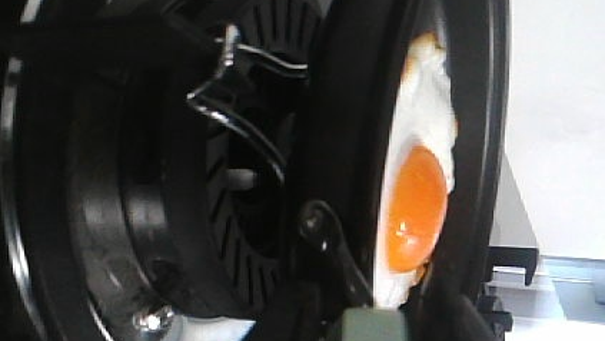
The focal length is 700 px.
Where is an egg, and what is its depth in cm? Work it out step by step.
Position in the image: (416, 182)
Endpoints: (404, 301), (434, 36)
Span in pixels = √((434 − 404)² + (301 − 36)²) = 267 px
Physical span ≈ 9.6 cm
Depth = focal length × physical span / span in pixels = 700 × 9.6 / 267 = 25.2 cm
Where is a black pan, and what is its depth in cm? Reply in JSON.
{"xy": [338, 159], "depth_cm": 15.8}
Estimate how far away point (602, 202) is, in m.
0.923
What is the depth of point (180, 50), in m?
0.146
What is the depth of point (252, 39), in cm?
21.4
